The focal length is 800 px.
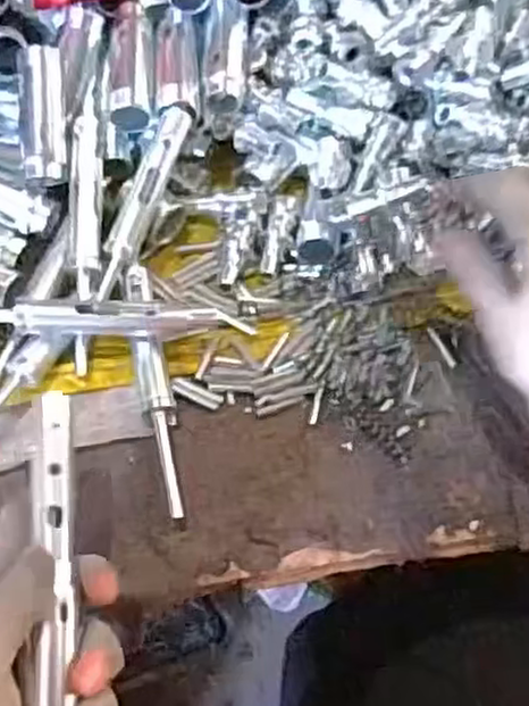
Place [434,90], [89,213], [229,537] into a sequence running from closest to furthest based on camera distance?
[229,537] < [89,213] < [434,90]

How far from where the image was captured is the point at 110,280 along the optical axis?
433 millimetres

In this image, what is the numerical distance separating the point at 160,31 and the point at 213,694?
0.718 metres

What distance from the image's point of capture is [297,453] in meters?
0.418

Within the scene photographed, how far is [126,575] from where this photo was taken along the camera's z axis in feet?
1.221

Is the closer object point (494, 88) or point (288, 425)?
point (288, 425)

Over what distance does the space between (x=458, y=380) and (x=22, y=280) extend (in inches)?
9.64

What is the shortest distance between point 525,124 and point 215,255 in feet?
0.628

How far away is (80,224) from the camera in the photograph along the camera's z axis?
16.90 inches

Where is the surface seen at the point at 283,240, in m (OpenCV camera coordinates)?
(0.010, -0.065, 0.472)

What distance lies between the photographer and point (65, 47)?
45.1cm

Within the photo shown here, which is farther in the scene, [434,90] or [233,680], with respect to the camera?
[233,680]

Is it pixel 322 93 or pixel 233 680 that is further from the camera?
pixel 233 680

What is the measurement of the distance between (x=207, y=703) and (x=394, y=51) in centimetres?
71.8

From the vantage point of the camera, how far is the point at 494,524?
1.357ft

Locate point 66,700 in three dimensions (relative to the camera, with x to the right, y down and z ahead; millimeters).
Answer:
(-76, 134, 295)

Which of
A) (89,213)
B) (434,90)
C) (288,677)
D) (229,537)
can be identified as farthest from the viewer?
(288,677)

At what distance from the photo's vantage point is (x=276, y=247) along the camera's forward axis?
0.470 meters

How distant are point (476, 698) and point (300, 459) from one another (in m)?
0.358

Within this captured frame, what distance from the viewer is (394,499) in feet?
1.357

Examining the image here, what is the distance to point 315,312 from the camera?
0.453m

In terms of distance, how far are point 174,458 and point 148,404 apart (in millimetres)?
31

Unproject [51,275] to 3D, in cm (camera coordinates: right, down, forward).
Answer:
(-11.7, -4.2, 43.5)
